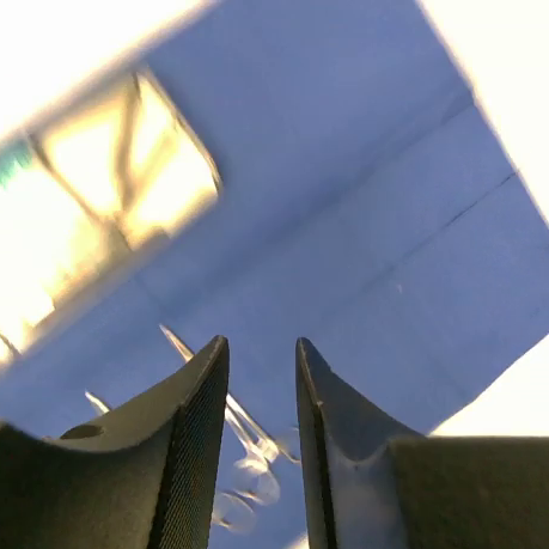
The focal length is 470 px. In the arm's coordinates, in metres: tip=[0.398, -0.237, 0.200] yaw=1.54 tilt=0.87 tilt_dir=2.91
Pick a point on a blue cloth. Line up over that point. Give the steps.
Blue cloth: at (374, 230)
Going straight down, the gripper lands at: (212, 305)
Offset right in the picture ~ 0.120 m
Offset up in the picture ~ 0.056 m
Picture right, in the arm's axes = (cos(yaw), sin(yaw)) = (cos(1.54), sin(1.54)) = (0.031, 1.000)
Picture up, in the arm's axes = (-sin(yaw), cos(yaw)) = (-1.000, 0.031)
Move = offset right * picture right + offset up * picture up = 0.120 * (0.031, 1.000) + 0.056 * (-1.000, 0.031) = (-0.052, 0.122) m
Target = tip + move = (0.398, -0.237) + (-0.052, 0.122) = (0.346, -0.115) m
Length of the move = sqrt((-0.052)**2 + 0.122**2) = 0.133 m
Lined up already (within 0.02 m)? 0.133 >= 0.02, so no
